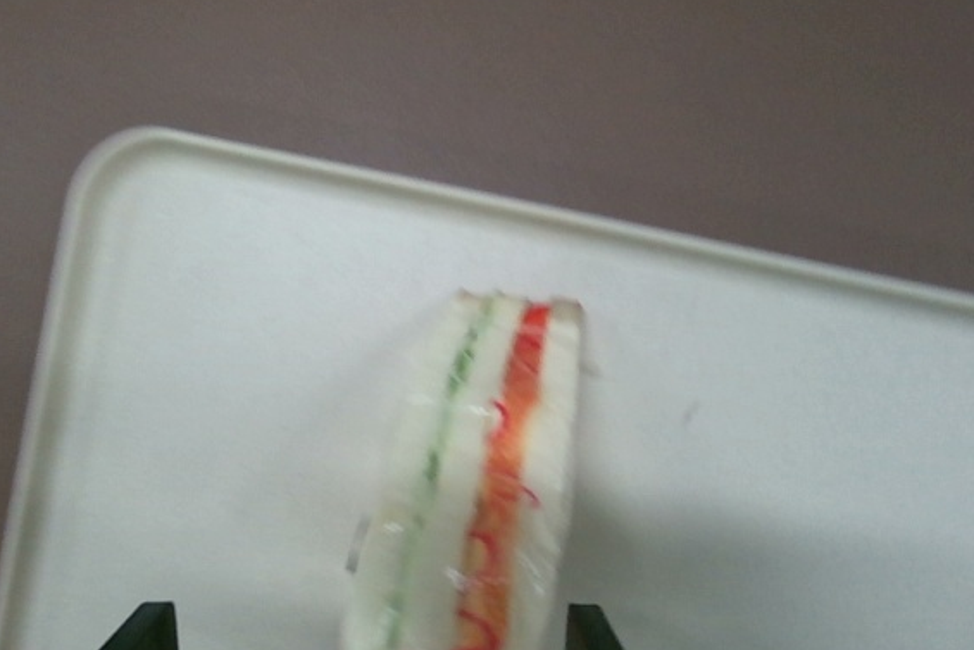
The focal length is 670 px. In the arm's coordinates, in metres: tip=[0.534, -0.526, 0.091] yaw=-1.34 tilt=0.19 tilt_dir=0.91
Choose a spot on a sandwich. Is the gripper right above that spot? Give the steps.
Sandwich: at (473, 537)
Going straight down, the gripper lands at: (394, 583)
Gap right in the picture ≈ 0.023 m
Gap up in the picture ≈ 0.013 m
Picture right, in the arm's axes = (cos(yaw), sin(yaw)) = (cos(-1.34), sin(-1.34)) = (0.229, -0.973)
Picture up, in the arm's axes = (-sin(yaw), cos(yaw)) = (0.973, 0.229)
Move = gap right · picture right + gap up · picture up = 0.023 · (0.229, -0.973) + 0.013 · (0.973, 0.229) = (0.018, -0.019) m
Goal = tip + move = (0.534, -0.526) + (0.018, -0.019) = (0.552, -0.545) m
Length of the move = √(0.018² + (-0.019)²) = 0.026 m
Lined up (within 0.02 m)? 0.026 ≥ 0.02, so no
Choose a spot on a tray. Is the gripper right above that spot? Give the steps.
Tray: at (218, 411)
Going straight down, the gripper lands at: (394, 583)
Gap right in the picture ≈ -0.078 m
Gap up in the picture ≈ 0.047 m
Picture right, in the arm's axes = (cos(yaw), sin(yaw)) = (cos(-1.34), sin(-1.34)) = (0.229, -0.973)
Picture up, in the arm's axes = (-sin(yaw), cos(yaw)) = (0.973, 0.229)
Move = gap right · picture right + gap up · picture up = -0.078 · (0.229, -0.973) + 0.047 · (0.973, 0.229) = (0.028, 0.087) m
Goal = tip + move = (0.534, -0.526) + (0.028, 0.087) = (0.562, -0.439) m
Length of the move = √(0.028² + 0.087²) = 0.091 m
Lined up (within 0.02 m)? 0.091 ≥ 0.02, so no
